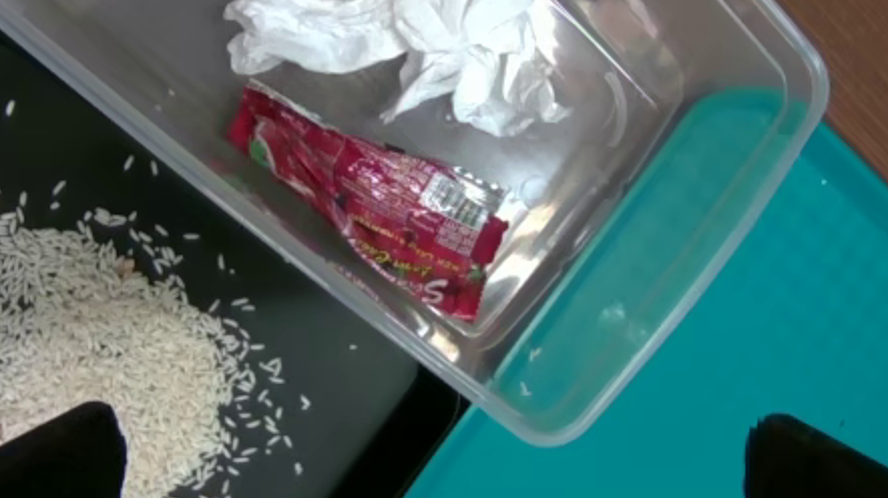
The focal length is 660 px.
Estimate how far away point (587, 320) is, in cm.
33.5
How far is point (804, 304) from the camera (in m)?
0.38
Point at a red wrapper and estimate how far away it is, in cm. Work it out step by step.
Location: (410, 209)
Opposite edges: (250, 155), (490, 258)
Size in the image = sqrt((490 - 250)**2 + (258 - 155)**2) = 261 px
Physical size ~ 11.8 cm
Depth = focal length * physical size / size in the image = 660 * 11.8 / 261 = 29.8 cm
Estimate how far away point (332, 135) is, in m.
0.29
